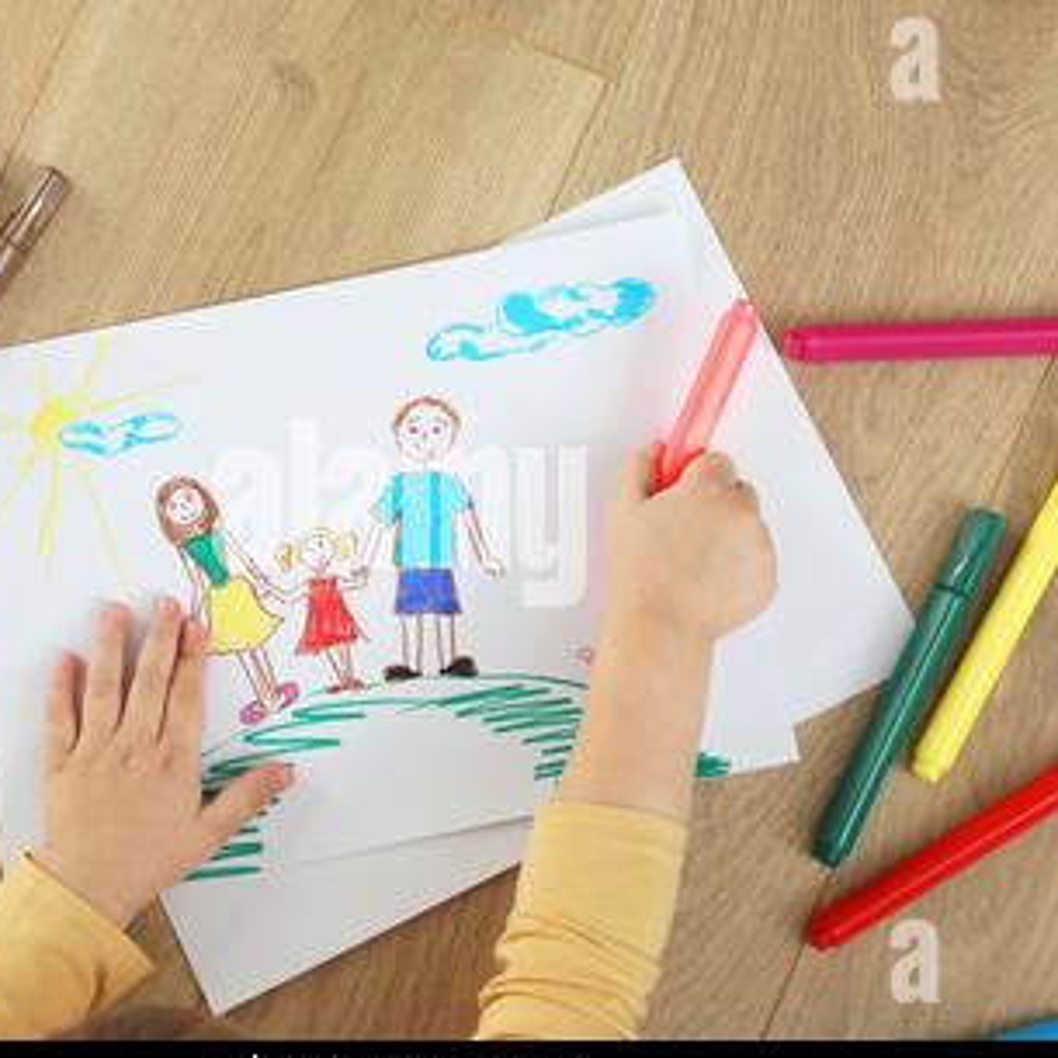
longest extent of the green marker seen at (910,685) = 14.2cm
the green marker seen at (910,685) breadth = 1.4cm
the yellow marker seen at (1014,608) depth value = 81.4cm
